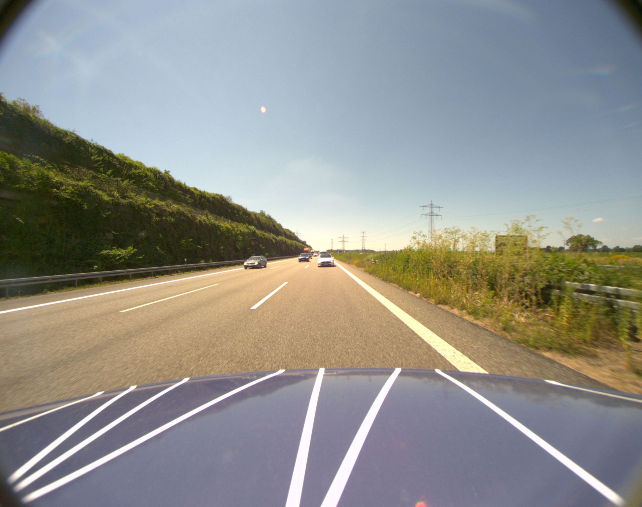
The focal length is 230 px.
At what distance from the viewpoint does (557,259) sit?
4.75 m

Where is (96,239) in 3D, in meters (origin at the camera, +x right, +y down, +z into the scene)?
(-16.10, -1.16, 16.06)

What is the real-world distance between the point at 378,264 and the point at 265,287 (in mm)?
9354

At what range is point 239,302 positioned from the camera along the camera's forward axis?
801 cm

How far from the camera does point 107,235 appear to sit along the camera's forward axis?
17.3m

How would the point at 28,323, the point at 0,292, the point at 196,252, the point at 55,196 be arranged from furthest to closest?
1. the point at 196,252
2. the point at 55,196
3. the point at 0,292
4. the point at 28,323

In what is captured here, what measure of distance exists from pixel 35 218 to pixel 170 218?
11.5m

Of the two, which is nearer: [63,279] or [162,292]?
[162,292]

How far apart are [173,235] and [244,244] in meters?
22.5

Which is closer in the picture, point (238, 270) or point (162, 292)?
point (162, 292)

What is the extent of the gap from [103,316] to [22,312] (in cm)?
343

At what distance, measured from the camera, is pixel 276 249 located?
7845cm

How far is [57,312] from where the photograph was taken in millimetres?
7223

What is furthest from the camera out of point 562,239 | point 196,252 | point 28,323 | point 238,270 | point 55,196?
point 196,252

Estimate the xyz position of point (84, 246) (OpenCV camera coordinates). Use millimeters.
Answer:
(-16152, -645, 15335)

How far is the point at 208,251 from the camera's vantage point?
31.5m

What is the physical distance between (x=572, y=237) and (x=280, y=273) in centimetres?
1683

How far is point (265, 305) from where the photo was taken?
7.44 m

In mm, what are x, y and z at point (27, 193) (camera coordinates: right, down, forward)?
(-16768, -3562, 12806)

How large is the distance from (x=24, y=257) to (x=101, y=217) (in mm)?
5541

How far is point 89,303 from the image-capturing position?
8606mm

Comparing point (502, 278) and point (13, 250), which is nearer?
point (502, 278)

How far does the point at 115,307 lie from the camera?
25.7 feet
